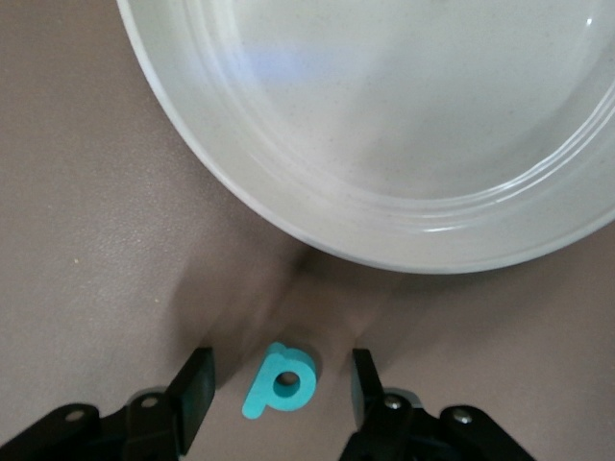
1. Can you tell how far pixel <482, 158> is from the camera?
Depth: 5.5 inches.
2. Can you tell how far pixel <33, 208> is from the camera?
Depth: 5.4 inches.
3. Can you tell how far pixel <200, 156> is from the camera?
Depth: 4.3 inches.
4. Can you tell how far pixel <368, 94> is from the camera?
Depth: 5.2 inches.
5. Can you tell how far pixel <478, 74> is from the camera?
Depth: 5.2 inches.
